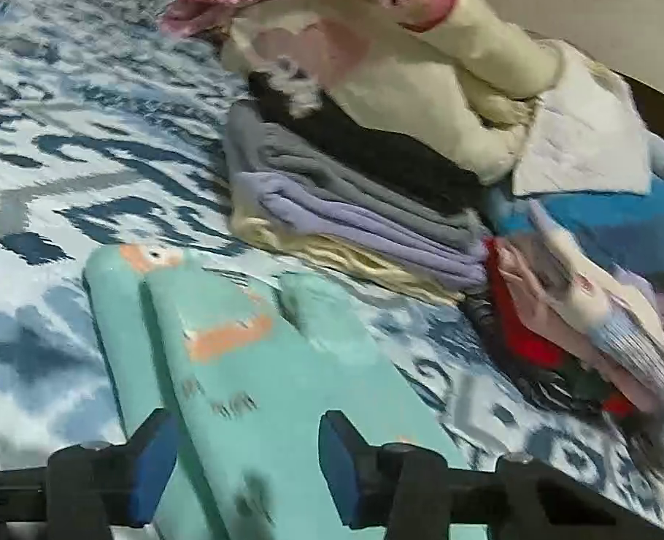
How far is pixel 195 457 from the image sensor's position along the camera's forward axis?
189 millimetres

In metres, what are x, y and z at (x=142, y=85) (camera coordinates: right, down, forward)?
(-0.219, -0.222, 0.595)

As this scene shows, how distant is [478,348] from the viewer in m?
0.516

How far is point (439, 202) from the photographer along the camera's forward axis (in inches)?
19.36

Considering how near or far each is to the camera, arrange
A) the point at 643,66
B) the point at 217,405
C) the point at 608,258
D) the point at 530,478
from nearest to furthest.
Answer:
the point at 530,478, the point at 217,405, the point at 608,258, the point at 643,66

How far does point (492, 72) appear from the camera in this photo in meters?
0.865

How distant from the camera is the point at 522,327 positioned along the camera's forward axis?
1.622 feet

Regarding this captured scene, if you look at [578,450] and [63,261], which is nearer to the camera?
[63,261]

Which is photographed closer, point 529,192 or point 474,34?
point 474,34

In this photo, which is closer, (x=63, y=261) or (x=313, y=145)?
(x=63, y=261)

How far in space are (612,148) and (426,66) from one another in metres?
0.445

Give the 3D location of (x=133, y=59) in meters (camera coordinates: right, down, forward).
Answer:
(-0.266, -0.296, 0.679)

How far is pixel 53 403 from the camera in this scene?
187mm

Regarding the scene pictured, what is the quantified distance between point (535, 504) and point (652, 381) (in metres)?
0.490

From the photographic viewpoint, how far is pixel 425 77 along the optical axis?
83.2 cm

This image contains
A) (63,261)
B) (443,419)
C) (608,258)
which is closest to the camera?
(63,261)

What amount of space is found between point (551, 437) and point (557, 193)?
0.652 meters

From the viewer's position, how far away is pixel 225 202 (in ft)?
1.454

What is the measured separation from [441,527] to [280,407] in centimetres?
15.5

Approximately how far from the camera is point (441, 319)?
519 millimetres

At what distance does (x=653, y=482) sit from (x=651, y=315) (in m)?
0.192

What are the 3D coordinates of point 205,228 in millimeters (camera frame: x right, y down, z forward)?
(-91, -30, 385)

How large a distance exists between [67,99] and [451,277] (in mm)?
398
